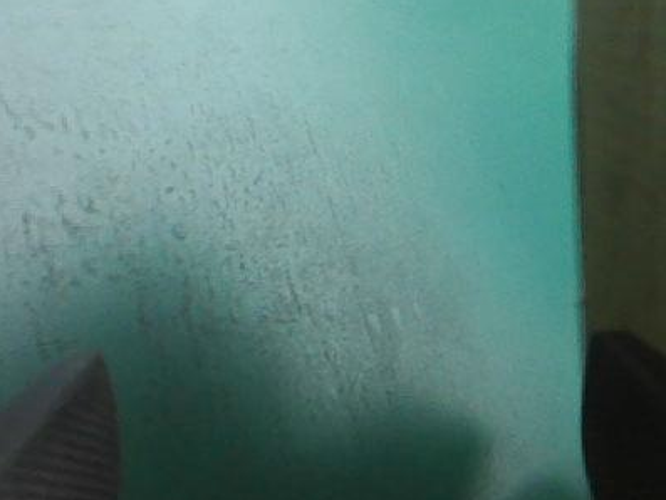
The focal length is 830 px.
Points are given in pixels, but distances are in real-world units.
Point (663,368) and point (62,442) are seven centimetres apart.
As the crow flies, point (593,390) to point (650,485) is two centimetres.
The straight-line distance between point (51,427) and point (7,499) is one centimetre.
